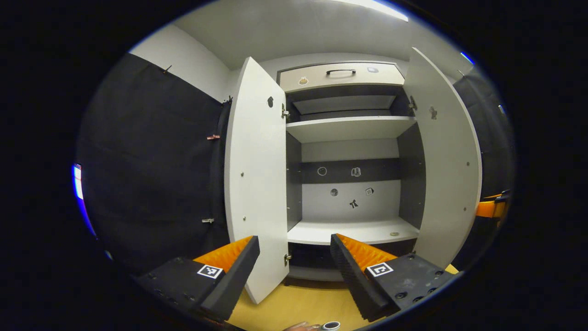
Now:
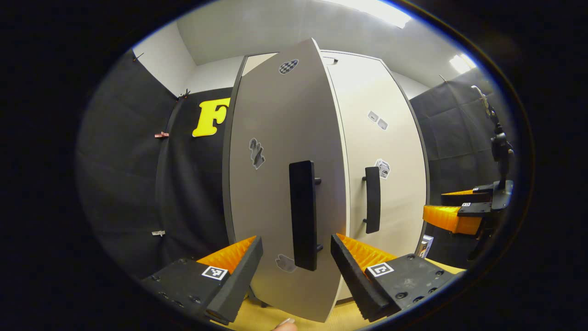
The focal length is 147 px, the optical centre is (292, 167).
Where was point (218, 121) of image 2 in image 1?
hidden
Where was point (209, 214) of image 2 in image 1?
hidden
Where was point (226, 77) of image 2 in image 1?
hidden
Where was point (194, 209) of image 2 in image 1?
hidden
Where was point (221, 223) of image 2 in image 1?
hidden
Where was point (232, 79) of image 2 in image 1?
hidden
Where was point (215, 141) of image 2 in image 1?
hidden
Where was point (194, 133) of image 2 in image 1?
hidden
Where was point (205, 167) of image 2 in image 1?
hidden
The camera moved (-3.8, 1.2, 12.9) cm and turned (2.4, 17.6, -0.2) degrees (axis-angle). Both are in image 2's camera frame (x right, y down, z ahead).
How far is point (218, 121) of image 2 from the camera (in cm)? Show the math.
In image 1: hidden, so can't triangulate
Depth ≈ 85.7 cm
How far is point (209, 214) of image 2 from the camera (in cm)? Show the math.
In image 1: hidden, so can't triangulate
Depth ≈ 74.2 cm
